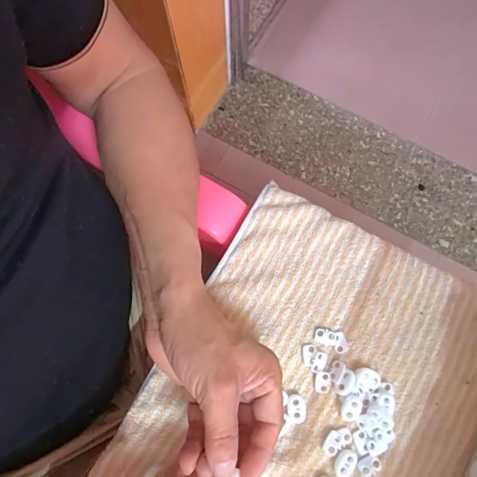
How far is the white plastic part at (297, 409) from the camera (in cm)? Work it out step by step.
Edge pixels: (295, 393), (297, 424)
Actual size ≈ 2.7 cm
Size in the image = √((297 - 295)² + (424 - 393)²) = 31 px
Focal length ≈ 340 px
Depth = focal length × actual size / size in the image = 340 × 2.7 / 31 = 29.6 cm
